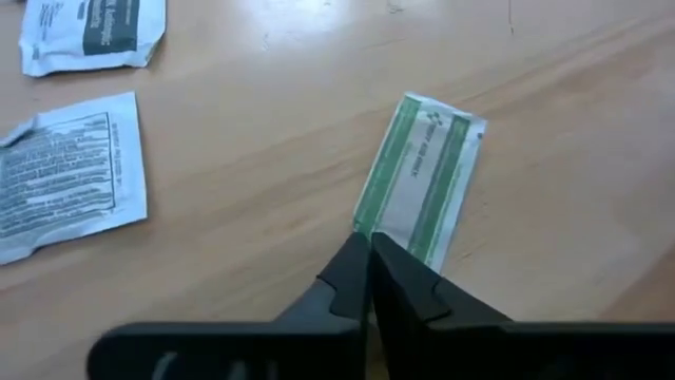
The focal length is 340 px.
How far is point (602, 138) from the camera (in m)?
0.120
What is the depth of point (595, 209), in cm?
10.7
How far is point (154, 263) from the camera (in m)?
0.090
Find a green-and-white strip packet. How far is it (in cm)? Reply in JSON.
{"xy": [408, 205], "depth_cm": 10.5}
